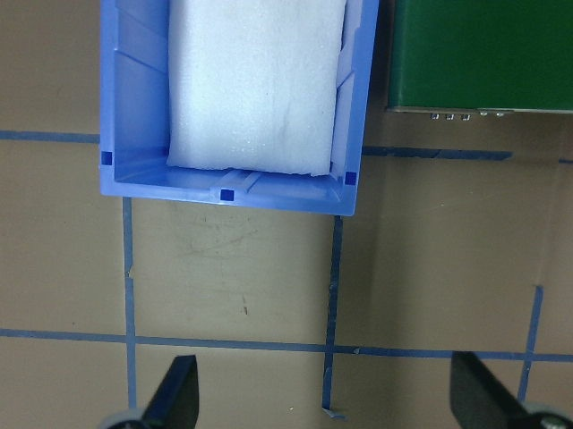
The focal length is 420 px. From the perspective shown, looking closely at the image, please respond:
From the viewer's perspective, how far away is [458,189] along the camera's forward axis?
0.46 m

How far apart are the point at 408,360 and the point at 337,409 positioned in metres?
0.11

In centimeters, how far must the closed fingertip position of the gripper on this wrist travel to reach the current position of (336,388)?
38.0

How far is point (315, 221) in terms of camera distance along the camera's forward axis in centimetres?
46.6

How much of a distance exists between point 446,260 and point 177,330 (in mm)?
324

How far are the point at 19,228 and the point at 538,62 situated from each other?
557 millimetres

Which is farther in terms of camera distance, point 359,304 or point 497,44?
point 359,304

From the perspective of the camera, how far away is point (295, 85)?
40.7 centimetres

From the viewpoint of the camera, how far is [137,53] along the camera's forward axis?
13.48 inches

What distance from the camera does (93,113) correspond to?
0.45 meters

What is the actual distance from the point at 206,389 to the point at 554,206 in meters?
0.46

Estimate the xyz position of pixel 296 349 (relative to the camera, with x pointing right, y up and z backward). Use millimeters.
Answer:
(9, -159, -496)

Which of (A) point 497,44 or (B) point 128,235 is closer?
(A) point 497,44

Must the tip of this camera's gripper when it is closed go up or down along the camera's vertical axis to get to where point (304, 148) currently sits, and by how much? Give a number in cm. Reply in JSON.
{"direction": "up", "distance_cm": 12.5}

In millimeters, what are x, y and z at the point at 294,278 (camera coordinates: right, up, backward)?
(6, -72, -480)

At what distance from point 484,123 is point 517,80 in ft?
0.27

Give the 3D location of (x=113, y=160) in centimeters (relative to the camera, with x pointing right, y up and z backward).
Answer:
(-13.5, 4.3, -31.9)

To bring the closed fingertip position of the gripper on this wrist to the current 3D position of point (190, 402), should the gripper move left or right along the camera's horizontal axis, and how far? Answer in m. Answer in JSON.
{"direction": "left", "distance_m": 0.045}

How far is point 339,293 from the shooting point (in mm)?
483

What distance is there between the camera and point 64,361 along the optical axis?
1.650 ft

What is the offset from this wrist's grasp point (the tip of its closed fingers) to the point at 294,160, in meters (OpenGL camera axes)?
(-0.007, 0.114, -0.260)

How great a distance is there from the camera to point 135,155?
0.36 metres

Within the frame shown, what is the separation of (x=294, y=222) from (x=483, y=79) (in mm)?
233

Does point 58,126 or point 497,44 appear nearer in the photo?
point 497,44

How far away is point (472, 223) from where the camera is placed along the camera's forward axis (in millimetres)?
466

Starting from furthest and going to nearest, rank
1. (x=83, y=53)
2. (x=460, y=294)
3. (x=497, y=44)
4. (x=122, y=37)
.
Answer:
(x=460, y=294), (x=83, y=53), (x=497, y=44), (x=122, y=37)

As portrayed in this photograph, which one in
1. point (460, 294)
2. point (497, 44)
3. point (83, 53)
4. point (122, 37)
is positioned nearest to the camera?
point (122, 37)
